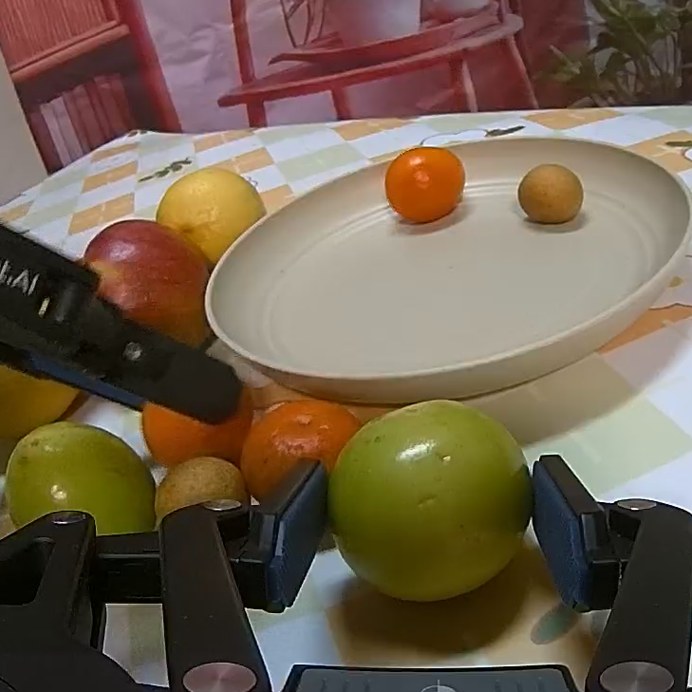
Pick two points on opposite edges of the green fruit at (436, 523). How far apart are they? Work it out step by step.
True size ≈ 3.9 cm
Opposite edges: (405, 408), (456, 596)
Size in pixels = sqrt((456 - 405)^2 + (596 - 408)^2) = 195 px
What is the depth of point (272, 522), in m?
0.105
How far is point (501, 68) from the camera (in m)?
1.040
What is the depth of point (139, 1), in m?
0.841
